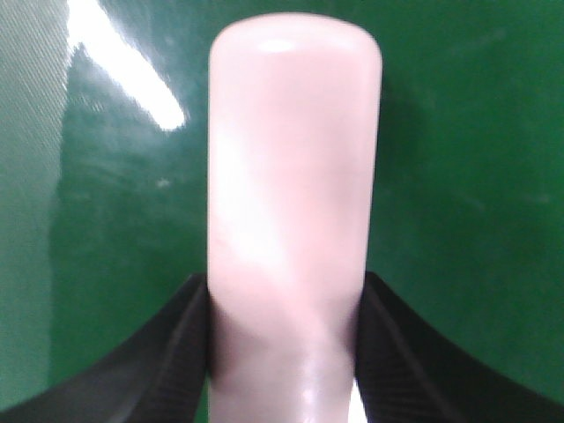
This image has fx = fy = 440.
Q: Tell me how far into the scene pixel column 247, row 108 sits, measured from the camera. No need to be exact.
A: 10 centimeters
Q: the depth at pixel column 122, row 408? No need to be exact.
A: 6 centimeters
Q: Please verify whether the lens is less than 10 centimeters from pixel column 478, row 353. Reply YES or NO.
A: NO
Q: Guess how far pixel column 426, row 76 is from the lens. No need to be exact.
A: 15 centimeters
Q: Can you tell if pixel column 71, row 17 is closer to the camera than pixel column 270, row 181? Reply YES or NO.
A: NO
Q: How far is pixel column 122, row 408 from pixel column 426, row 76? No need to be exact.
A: 13 centimeters
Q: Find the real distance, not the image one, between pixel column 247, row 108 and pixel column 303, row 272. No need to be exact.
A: 4 centimeters
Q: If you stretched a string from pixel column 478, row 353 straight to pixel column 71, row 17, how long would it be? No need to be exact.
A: 19 centimeters
